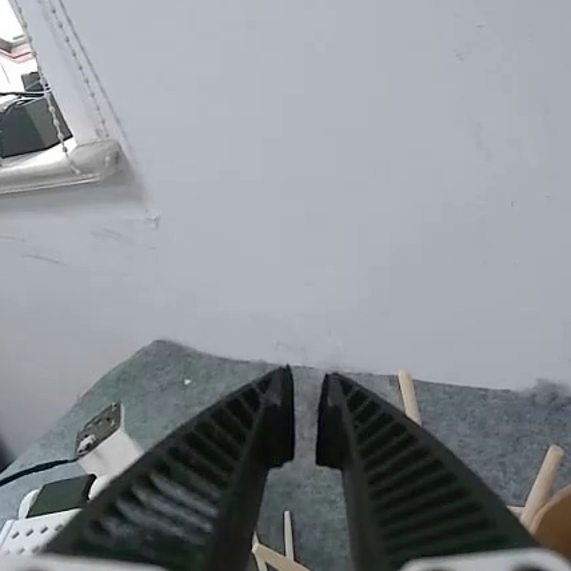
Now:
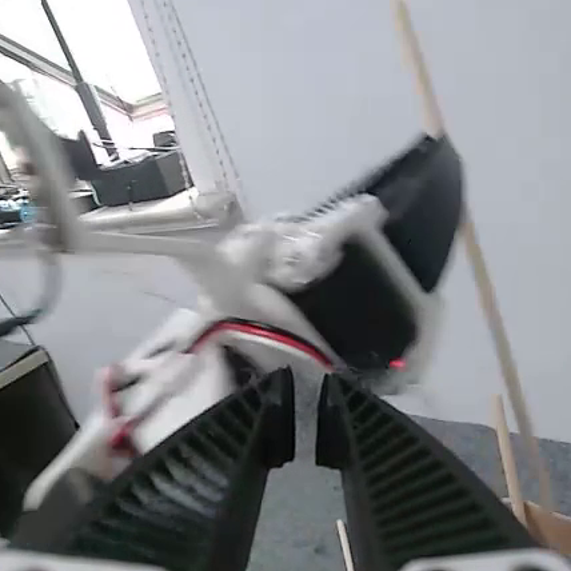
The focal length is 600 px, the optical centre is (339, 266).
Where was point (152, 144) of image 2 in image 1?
[22, 88]
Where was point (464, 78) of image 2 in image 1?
[365, 4]
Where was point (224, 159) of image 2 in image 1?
[102, 103]
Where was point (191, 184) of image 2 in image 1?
[66, 134]
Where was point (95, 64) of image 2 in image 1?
out of view
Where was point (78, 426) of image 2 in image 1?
out of view
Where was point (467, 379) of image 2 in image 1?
[384, 332]
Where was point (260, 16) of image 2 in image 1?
out of view
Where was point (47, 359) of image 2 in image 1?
out of view
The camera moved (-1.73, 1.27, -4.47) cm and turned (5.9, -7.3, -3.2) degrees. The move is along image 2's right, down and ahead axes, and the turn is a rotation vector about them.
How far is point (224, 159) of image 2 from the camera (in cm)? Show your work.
In image 1: (102, 103)
Lens distortion: small
With the camera's turn undone = (102, 103) rotated by (-5.9, 7.3, 3.2) degrees = (198, 163)
Parallax in x = 198 - 224 = -26 px
Pixels from centre = 198 - 339 = -141 px
Depth = (focal length * move right - pixels from centre * move ahead) / parallax = (600 * (-1.73) - (-141) * (-4.47)) / (-26) = (-1038 - 630.27) / (-26) = -1668.27 / (-26) = 64.2 cm
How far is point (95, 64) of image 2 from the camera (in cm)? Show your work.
In image 1: out of view, so can't triangulate
Depth: about 92.7 cm
